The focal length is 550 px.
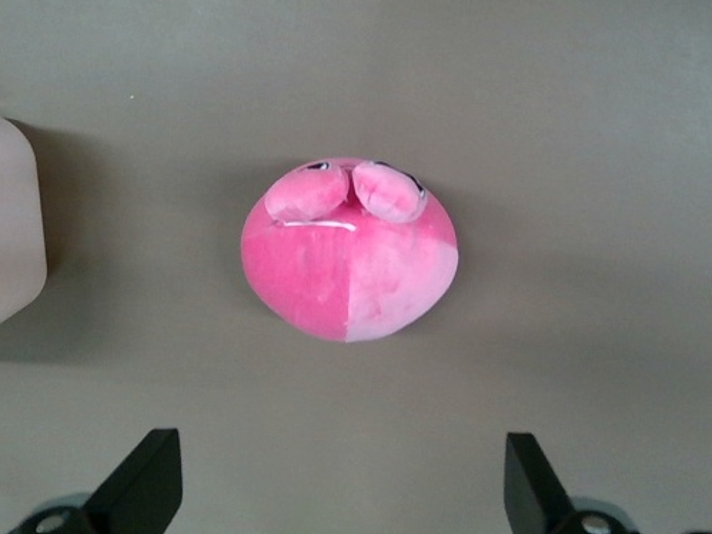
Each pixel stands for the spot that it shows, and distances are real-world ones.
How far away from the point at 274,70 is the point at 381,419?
379mm

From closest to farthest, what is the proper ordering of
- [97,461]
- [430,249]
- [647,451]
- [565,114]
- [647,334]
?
[430,249], [565,114], [647,334], [647,451], [97,461]

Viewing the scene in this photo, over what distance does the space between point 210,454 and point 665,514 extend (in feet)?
1.730

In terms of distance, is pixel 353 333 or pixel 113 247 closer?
pixel 353 333

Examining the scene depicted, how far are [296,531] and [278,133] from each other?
18.11 inches

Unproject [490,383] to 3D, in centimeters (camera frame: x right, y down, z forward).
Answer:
(14.5, 12.5, 59.1)

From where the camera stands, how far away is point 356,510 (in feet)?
2.132

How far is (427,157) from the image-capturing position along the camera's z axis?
0.526m

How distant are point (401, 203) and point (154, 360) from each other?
36.9cm

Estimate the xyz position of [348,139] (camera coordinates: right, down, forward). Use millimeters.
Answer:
(-6, -122, 526)

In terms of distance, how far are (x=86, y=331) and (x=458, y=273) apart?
39.9 centimetres

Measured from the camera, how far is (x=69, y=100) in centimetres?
53.3

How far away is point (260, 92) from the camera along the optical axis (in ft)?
1.701

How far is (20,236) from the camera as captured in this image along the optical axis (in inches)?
20.18

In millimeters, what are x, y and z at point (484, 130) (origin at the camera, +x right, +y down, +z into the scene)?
(122, -130, 514)

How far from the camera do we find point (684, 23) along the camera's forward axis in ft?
1.553

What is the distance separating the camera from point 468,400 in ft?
1.965

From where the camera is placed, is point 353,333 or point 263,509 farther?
point 263,509

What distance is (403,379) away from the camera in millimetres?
597

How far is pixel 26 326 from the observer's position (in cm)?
60.7

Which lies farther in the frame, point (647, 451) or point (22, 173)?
point (647, 451)

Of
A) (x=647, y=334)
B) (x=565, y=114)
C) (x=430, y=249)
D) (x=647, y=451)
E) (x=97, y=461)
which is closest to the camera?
(x=430, y=249)

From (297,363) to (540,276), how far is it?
0.886 ft
